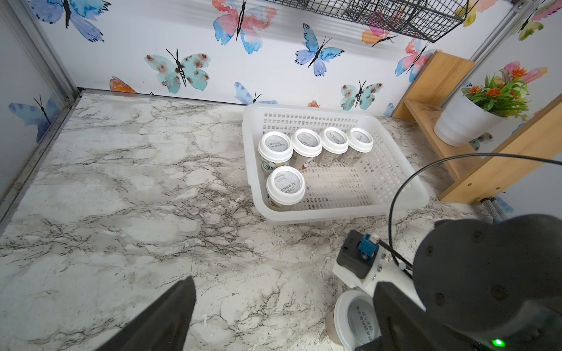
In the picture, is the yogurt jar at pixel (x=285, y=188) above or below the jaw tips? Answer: In the picture, the yogurt jar at pixel (x=285, y=188) is above the jaw tips.
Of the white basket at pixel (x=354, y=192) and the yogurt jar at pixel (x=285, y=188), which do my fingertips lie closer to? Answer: It would be the yogurt jar.
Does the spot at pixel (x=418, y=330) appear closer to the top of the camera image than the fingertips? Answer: No.
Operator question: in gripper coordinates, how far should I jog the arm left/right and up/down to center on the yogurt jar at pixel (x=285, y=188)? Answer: The alignment correction needed for the yogurt jar at pixel (x=285, y=188) in the gripper's frame is 0.2 inches right and 3.0 inches down.
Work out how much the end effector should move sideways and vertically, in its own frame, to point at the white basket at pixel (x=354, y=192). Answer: The gripper should go 6.8 inches right and 6.2 inches down.
